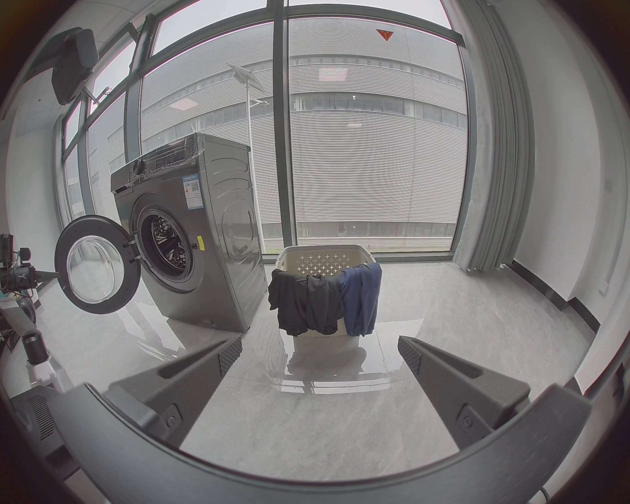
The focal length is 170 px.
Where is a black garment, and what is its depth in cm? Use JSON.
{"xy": [307, 303], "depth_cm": 56.5}
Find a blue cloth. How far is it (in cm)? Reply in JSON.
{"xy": [359, 282], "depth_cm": 55.2}
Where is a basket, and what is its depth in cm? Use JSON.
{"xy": [309, 260], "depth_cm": 81.4}
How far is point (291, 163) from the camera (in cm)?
110.3
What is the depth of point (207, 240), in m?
0.518
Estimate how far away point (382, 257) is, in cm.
132.4
